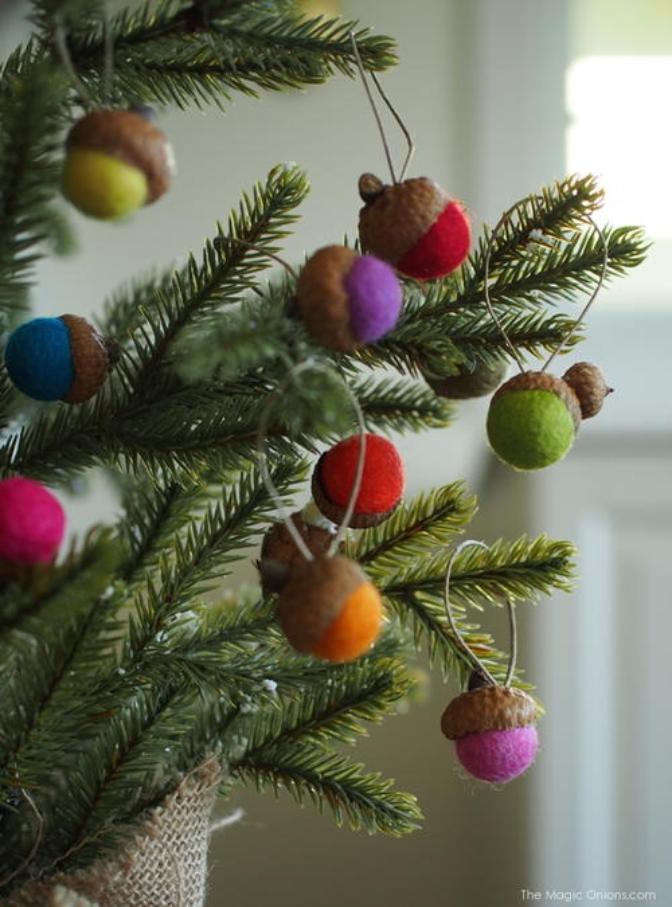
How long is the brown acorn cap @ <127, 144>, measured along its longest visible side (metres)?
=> It measures roughly 0.021 m.
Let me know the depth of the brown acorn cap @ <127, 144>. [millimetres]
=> The depth is 301 mm.
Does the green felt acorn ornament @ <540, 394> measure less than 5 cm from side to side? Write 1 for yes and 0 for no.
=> 1
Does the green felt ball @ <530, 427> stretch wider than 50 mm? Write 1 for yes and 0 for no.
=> 0
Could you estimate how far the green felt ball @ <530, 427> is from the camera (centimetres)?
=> Depth: 34.1 cm.
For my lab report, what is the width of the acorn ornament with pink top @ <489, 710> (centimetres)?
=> 2.2 cm wide.
